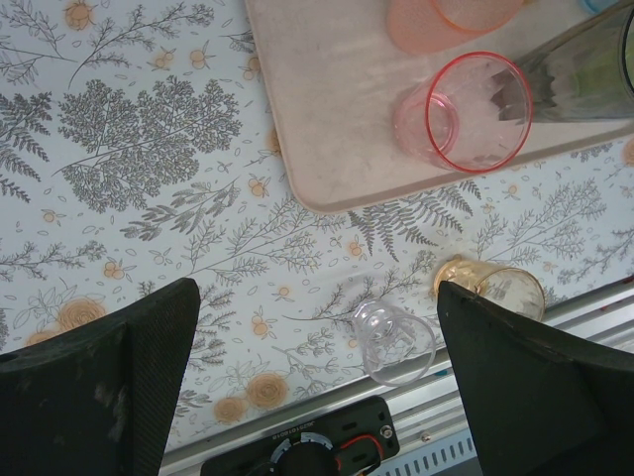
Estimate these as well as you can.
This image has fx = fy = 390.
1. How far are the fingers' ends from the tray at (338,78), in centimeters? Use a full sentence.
From the end effector fingertips to the tray at (338,78) it is 25.0 cm.
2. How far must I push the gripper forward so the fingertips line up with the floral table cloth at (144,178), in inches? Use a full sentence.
Depth-wise, along the approach, the floral table cloth at (144,178) lies in front of the fingers by 6.7 in.
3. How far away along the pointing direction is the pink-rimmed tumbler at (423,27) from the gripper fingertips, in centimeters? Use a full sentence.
The gripper's remaining advance to be level with the pink-rimmed tumbler at (423,27) is 21.3 cm.
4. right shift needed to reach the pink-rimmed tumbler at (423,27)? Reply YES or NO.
YES
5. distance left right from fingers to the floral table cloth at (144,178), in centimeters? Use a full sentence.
The left/right gap between the gripper fingers and the floral table cloth at (144,178) measures 14.8 cm left.
